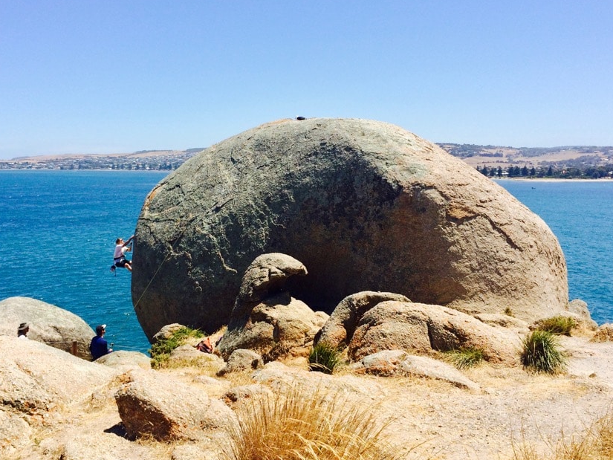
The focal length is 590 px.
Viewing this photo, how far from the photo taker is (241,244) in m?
18.7

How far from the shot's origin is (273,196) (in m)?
18.6

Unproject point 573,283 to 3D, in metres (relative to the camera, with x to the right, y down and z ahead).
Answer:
(19.49, 3.92, 43.95)

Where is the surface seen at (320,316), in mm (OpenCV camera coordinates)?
(387, 2395, 16340)

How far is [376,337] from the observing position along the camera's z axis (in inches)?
517

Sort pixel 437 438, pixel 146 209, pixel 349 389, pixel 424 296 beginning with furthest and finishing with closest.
pixel 146 209, pixel 424 296, pixel 349 389, pixel 437 438

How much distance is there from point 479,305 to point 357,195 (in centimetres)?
470

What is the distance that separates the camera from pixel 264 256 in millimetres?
16234

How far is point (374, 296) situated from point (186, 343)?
602 cm

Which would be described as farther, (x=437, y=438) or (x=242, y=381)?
(x=242, y=381)

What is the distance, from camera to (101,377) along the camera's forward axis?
1068 centimetres

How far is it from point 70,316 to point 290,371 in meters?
14.2

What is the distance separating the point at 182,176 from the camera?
70.4 ft

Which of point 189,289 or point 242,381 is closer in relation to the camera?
point 242,381

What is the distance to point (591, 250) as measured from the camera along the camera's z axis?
197ft

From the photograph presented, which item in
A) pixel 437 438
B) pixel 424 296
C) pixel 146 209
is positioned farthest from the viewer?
pixel 146 209

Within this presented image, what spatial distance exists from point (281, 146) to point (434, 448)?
43.0ft

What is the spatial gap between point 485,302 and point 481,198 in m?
3.15

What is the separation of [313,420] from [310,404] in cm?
43

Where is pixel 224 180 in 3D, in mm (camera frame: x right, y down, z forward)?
(-2798, -1662, 19846)

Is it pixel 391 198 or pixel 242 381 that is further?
pixel 391 198

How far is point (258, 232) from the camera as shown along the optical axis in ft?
60.9

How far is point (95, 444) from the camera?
8.10 metres
